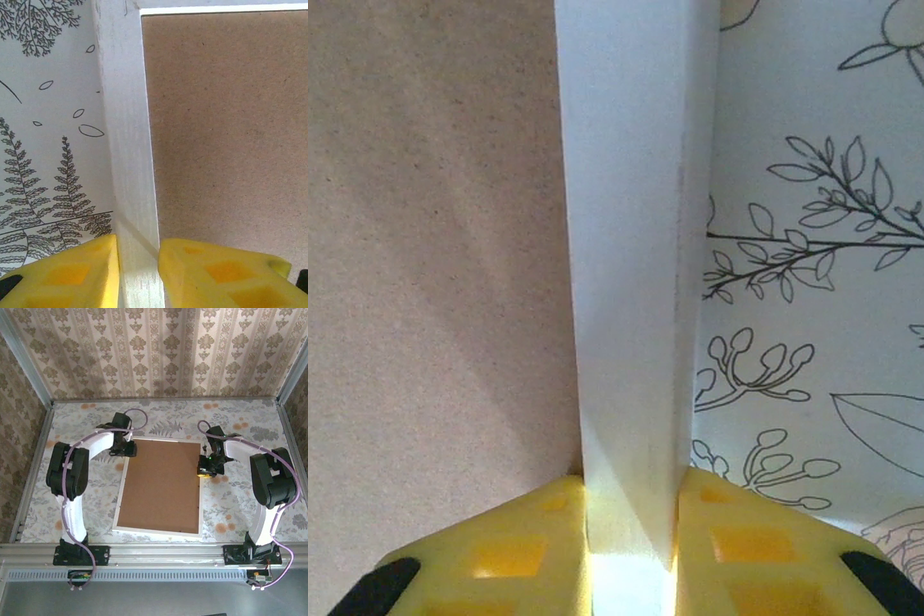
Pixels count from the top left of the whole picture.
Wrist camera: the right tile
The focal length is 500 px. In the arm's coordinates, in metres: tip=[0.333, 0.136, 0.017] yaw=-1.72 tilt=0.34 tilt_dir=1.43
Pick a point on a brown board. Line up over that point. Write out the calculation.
Brown board: at (386, 255)
Spot straight below the gripper: (627, 498)
Offset right in the image ≈ -0.051 m
Offset up in the image ≈ 0.041 m
Image right, in the arm's axes = (cos(yaw), sin(yaw)) = (cos(-1.72), sin(-1.72)) = (-0.149, -0.989)
Image up, in the arm's axes = (-sin(yaw), cos(yaw)) = (0.989, -0.149)
Move = offset right · image right + offset up · image up = -0.051 · (-0.149, -0.989) + 0.041 · (0.989, -0.149) = (0.048, 0.044) m
New position = tip + move = (0.333, 0.136) + (0.048, 0.044) = (0.381, 0.180) m
Distance to move = √(0.048² + 0.044²) = 0.065 m
Lined up before the move (within 0.02 m)? 0.065 ≥ 0.02, so no
